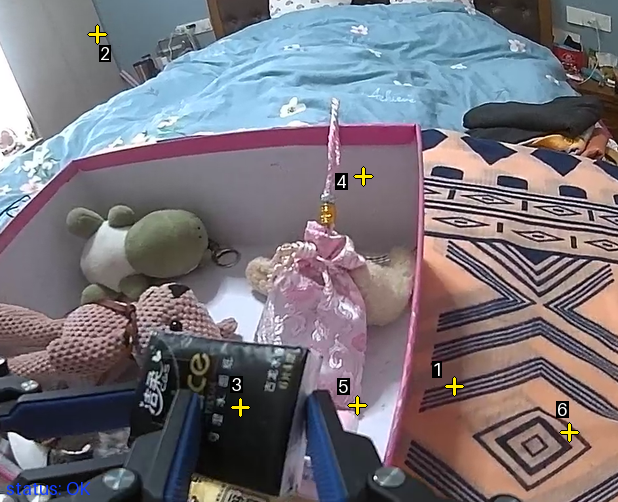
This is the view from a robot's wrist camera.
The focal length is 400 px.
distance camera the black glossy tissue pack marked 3 11.4cm.
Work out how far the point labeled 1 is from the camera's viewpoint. 21.4cm.
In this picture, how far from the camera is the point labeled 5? 20.8cm.
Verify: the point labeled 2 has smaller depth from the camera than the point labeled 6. No.
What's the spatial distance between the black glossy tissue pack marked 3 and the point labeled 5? 11.1cm.
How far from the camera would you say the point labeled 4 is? 25.7cm.
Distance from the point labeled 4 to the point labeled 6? 20.0cm.
